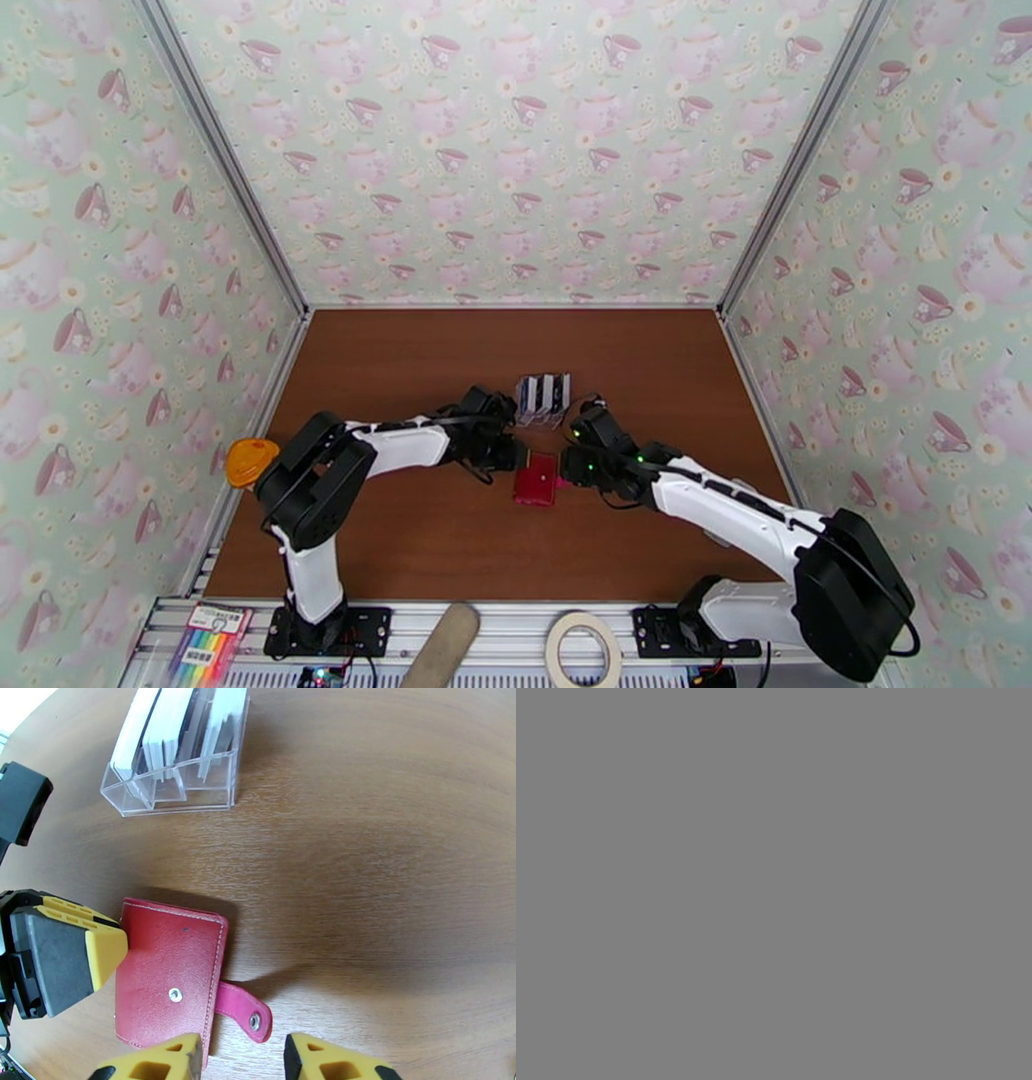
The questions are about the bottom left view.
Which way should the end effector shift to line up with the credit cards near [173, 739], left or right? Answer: left
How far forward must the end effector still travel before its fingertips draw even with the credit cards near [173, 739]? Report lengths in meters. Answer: 0.077
